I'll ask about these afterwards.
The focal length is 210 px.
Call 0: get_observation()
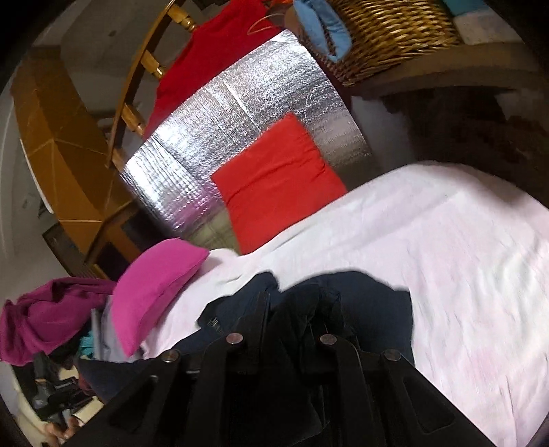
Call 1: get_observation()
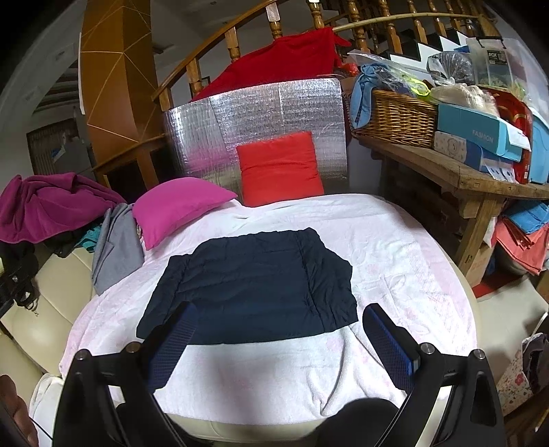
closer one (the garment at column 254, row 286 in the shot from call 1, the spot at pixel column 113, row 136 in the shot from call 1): garment at column 254, row 286 in the shot from call 1
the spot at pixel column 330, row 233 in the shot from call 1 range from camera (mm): 656
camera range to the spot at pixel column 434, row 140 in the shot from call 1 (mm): 568
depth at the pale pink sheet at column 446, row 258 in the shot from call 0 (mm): 216
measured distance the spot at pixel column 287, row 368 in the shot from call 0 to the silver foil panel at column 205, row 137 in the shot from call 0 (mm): 842
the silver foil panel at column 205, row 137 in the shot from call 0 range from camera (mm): 722
